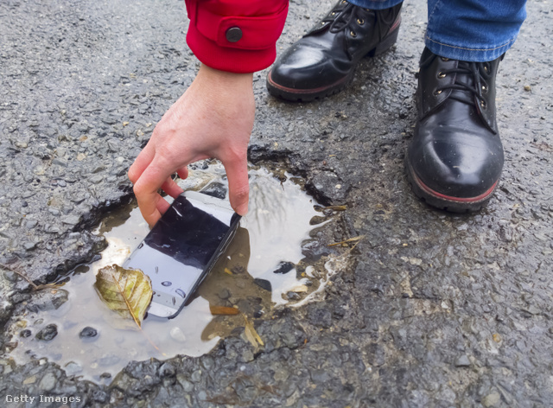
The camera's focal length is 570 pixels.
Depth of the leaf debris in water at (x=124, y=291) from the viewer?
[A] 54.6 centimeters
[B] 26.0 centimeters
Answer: [A] 54.6 centimeters
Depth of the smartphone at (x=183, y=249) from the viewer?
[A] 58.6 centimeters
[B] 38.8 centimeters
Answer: [A] 58.6 centimeters
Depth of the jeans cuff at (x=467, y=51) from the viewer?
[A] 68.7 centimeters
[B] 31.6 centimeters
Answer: [A] 68.7 centimeters
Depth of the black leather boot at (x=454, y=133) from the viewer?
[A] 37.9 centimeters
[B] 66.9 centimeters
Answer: [B] 66.9 centimeters
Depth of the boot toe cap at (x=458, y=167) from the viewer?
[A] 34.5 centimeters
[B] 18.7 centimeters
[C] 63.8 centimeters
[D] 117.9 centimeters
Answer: [C] 63.8 centimeters
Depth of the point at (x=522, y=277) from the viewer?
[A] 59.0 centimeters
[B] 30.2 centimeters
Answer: [A] 59.0 centimeters
